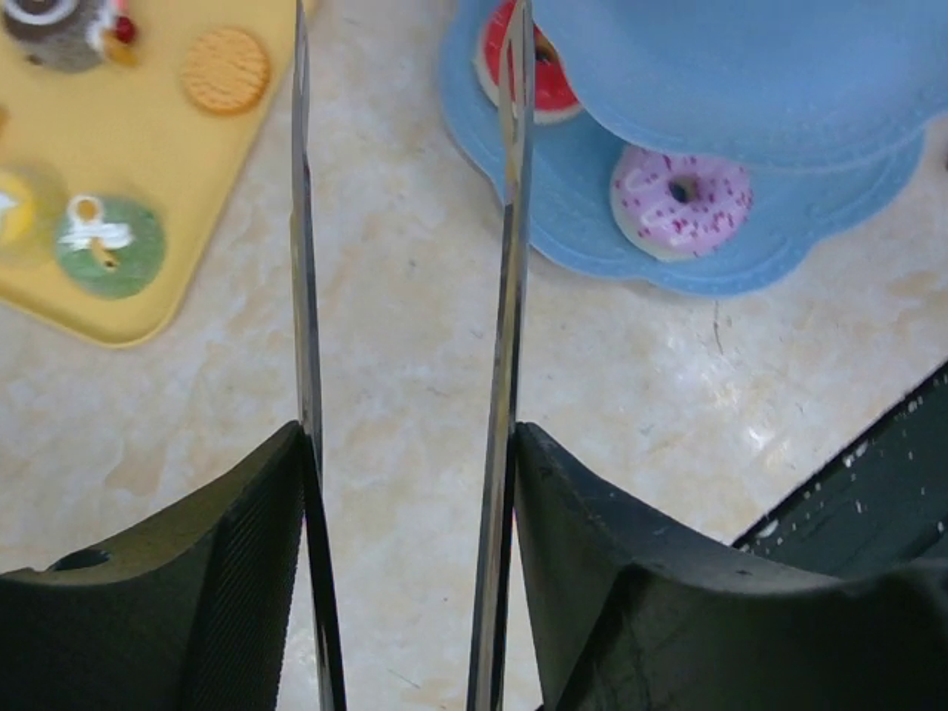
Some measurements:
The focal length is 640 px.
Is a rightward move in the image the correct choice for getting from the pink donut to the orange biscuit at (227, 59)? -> no
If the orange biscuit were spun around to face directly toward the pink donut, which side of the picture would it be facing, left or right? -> right
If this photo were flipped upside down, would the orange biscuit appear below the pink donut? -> yes
